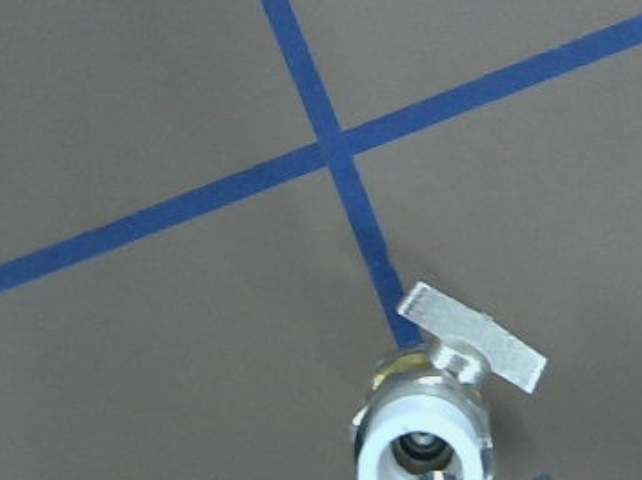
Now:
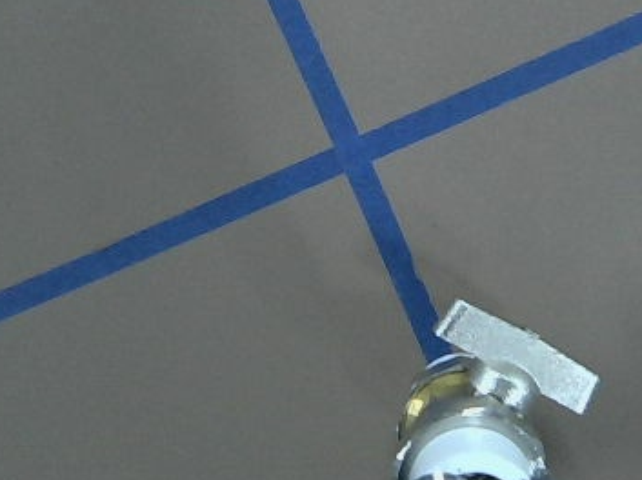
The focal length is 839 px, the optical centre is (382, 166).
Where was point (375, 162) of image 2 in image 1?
[355, 157]
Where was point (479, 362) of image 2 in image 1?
[437, 340]
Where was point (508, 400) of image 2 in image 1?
[461, 376]
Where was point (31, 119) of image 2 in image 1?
[43, 105]
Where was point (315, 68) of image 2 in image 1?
[303, 68]
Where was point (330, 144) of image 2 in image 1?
[314, 139]
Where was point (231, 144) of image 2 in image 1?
[224, 135]
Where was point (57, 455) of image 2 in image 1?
[51, 417]
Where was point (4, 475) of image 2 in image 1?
[2, 434]
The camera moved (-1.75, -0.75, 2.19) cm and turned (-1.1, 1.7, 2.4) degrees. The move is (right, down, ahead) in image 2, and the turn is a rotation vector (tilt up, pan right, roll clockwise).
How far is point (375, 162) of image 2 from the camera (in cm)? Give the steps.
Match in image 1: (355, 157)
Lens distortion: small
Without the rotation = (355, 157) rotated by (1.1, -1.7, -2.4) degrees = (329, 143)
Shift in x = 329 - 375 = -46 px
Pixels from centre = 329 - 382 = -53 px
Depth = (focal length × move right - pixels from centre × move ahead) / shift = (839 × (-1.75) - (-53) × 2.19) / (-46) = (-1468.25 - (-116.07)) / (-46) = -1352.18 / (-46) = 29.4 cm
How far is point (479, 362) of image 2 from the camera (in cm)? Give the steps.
Match in image 1: (437, 340)
Lens distortion: small
Without the rotation = (437, 340) rotated by (1.1, -1.7, -2.4) degrees = (419, 321)
Shift in x = 419 - 479 = -60 px
Pixels from centre = 419 - 382 = 37 px
Depth = (focal length × move right - pixels from centre × move ahead) / shift = (839 × (-1.75) - 37 × 2.19) / (-60) = (-1468.25 - 81.03) / (-60) = -1549.28 / (-60) = 25.8 cm
